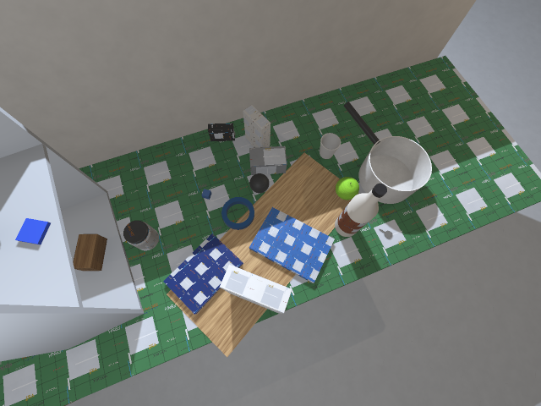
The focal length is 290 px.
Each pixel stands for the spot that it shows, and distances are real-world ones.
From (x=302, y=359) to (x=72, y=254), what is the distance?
127.1cm

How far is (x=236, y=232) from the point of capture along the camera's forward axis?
0.933m

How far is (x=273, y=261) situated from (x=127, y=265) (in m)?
0.449

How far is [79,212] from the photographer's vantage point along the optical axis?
934 millimetres

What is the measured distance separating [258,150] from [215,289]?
0.464 metres

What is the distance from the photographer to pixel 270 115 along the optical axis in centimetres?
110.6

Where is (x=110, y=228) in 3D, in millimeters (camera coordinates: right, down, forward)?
(-514, 83, 917)

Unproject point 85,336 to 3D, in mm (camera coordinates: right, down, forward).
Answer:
(-488, 351, 755)

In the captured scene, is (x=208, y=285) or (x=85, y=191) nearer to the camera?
(x=208, y=285)

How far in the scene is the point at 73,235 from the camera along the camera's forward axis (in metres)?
0.906

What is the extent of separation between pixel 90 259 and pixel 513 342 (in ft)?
7.143

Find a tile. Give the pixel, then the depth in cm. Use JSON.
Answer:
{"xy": [33, 231], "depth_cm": 59.6}

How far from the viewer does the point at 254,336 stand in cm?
162.1

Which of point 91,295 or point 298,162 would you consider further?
point 298,162

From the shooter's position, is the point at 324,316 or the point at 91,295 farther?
the point at 324,316

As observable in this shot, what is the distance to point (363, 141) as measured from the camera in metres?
1.073

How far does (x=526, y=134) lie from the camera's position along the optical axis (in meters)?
2.163

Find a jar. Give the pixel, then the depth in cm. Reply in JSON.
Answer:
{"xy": [141, 235], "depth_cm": 82.3}

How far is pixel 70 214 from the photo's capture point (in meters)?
0.931

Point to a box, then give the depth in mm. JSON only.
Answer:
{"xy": [268, 160], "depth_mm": 954}
